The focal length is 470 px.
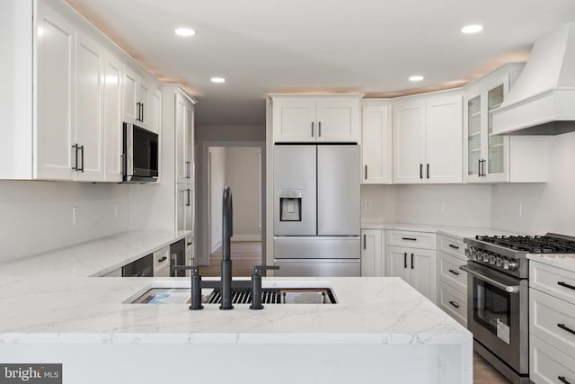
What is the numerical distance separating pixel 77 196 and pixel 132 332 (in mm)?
2527

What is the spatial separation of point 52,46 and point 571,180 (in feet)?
11.4

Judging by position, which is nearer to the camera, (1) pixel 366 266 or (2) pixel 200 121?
(1) pixel 366 266

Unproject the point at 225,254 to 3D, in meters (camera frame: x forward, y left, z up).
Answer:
(1.50, 0.20, -0.20)

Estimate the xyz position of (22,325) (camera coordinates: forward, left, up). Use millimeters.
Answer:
(1354, 756, -382)

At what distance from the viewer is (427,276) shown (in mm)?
4773

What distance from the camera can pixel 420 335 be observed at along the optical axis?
1.30m

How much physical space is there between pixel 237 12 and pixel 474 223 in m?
3.42

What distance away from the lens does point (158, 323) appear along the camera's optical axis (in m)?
1.37

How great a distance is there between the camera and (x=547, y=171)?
375 centimetres

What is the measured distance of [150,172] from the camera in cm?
403

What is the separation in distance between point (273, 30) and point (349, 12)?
567 mm

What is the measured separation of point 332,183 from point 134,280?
316cm

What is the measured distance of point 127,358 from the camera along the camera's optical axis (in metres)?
1.46

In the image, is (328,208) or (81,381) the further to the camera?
(328,208)

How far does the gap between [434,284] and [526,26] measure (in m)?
2.56

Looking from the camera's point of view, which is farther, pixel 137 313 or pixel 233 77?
pixel 233 77

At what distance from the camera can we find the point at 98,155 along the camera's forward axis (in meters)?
3.04

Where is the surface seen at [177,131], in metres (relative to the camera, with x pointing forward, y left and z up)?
(4.78, 1.11, 0.61)

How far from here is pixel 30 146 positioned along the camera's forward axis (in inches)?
88.1

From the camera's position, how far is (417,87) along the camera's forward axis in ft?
16.5

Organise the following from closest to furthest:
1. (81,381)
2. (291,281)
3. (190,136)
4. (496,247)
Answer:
(81,381)
(291,281)
(496,247)
(190,136)

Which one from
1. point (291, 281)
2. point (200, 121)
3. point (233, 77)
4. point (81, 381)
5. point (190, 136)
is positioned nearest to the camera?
point (81, 381)
